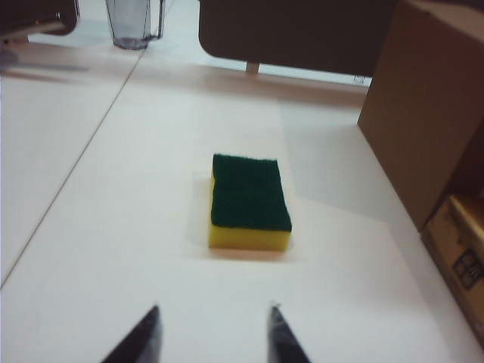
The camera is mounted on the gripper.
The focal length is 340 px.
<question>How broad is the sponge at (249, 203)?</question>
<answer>About 0.068 metres</answer>
